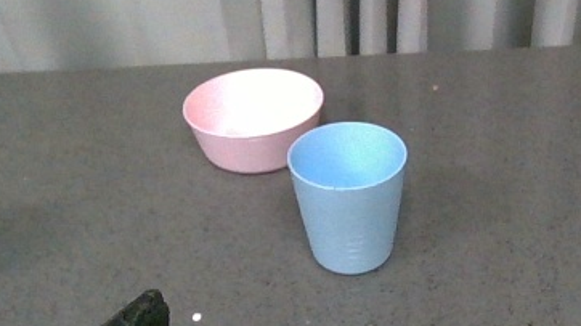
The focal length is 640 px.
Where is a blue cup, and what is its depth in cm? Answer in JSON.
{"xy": [347, 166], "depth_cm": 45.0}
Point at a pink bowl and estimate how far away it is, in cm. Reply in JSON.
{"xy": [246, 114], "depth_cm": 59.5}
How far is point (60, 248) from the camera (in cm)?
46.0
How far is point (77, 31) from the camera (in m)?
0.707
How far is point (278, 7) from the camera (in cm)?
68.3
